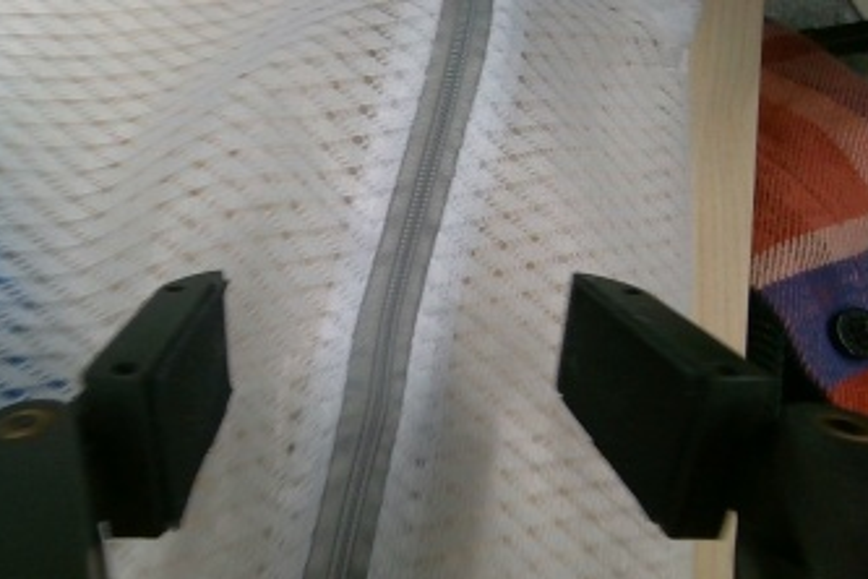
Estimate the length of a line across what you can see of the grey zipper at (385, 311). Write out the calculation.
True span ≈ 1.3 cm
Opposite edges: (359, 305), (415, 318)
Span in the image = √((415 - 359)² + (318 - 305)²) = 57 px
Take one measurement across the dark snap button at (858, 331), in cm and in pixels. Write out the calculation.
True span ≈ 1.4 cm
Opposite edges: (858, 309), (858, 361)
Span in the image = 361 - 309 = 52 px
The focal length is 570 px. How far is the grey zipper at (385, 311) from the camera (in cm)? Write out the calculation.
Distance = focal length · true span / span in the image = 570 · 1.3 / 57 = 13.0 cm
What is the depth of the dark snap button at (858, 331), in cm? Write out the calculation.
Distance = focal length · true span / span in the image = 570 · 1.4 / 52 = 15.3 cm
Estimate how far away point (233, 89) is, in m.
0.138
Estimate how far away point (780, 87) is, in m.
0.177
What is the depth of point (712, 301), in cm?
14.1
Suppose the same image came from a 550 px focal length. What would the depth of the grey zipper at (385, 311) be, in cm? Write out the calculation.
Distance = focal length · true span / span in the image = 550 · 1.3 / 57 = 12.5 cm
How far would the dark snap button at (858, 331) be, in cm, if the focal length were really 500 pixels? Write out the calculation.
Distance = focal length · true span / span in the image = 500 · 1.4 / 52 = 13.5 cm
